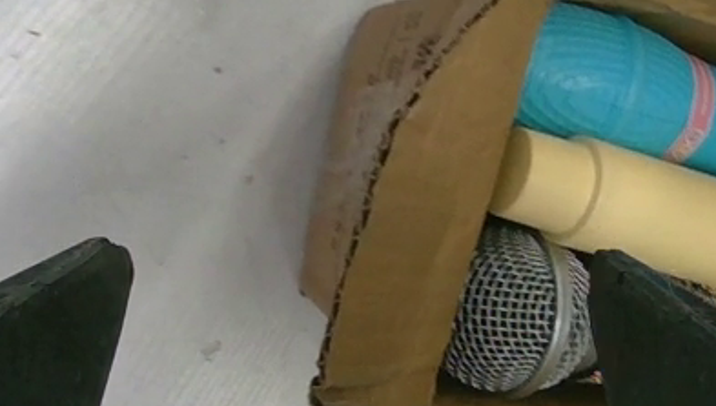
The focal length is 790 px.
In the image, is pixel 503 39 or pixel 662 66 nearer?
pixel 503 39

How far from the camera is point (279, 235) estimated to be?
1.089ft

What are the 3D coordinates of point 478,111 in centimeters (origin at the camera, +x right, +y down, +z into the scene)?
(2.6, -2.0, 17.1)

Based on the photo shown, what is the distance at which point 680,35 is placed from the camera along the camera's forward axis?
228 millimetres

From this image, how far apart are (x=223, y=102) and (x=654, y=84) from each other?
17.0 centimetres

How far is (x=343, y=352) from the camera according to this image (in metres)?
0.166

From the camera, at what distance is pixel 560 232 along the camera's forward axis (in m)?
0.216

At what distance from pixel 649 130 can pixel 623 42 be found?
0.087 feet

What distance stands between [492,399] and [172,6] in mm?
193

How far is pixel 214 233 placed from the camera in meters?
0.323

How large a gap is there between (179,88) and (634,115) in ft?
0.579

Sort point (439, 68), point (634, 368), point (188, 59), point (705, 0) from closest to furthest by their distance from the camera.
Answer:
point (634, 368)
point (439, 68)
point (705, 0)
point (188, 59)

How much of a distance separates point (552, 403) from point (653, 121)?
0.280ft

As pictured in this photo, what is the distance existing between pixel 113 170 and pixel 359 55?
0.106 m

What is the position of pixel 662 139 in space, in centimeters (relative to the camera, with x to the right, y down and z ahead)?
(8.8, -1.9, 22.5)

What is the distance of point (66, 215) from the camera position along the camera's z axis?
0.305 meters

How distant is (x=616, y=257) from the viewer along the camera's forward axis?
0.141 m

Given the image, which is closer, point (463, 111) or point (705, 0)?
point (463, 111)

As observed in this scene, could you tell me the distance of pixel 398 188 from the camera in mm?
162

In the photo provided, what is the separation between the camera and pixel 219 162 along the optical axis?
1.052ft

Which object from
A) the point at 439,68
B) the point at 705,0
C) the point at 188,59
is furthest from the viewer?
the point at 188,59

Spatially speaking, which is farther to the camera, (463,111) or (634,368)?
(463,111)

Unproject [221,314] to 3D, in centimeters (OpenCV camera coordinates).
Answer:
(-5.6, 4.5, 32.8)
